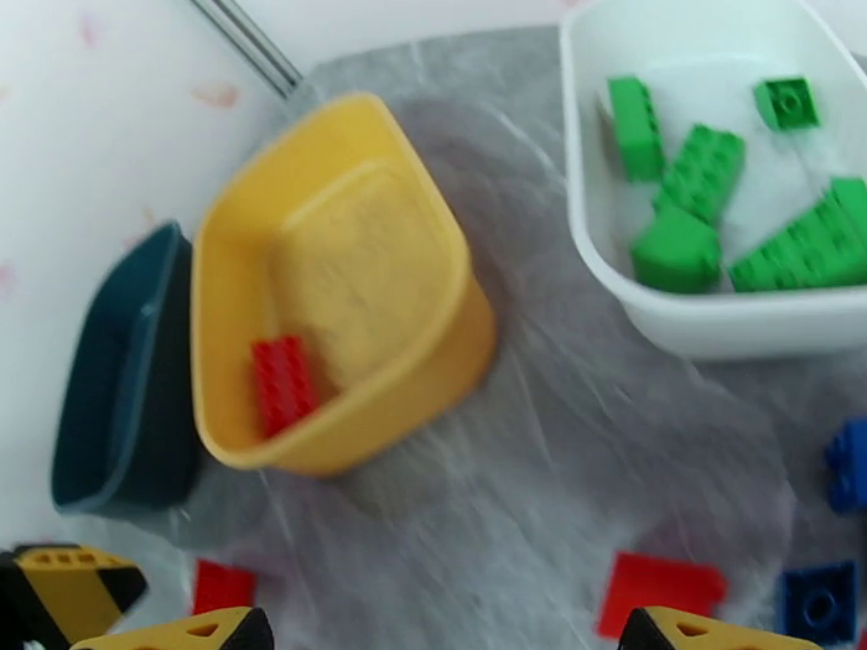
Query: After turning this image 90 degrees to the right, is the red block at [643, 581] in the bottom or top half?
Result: bottom
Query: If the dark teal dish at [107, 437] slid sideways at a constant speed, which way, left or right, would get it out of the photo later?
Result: right
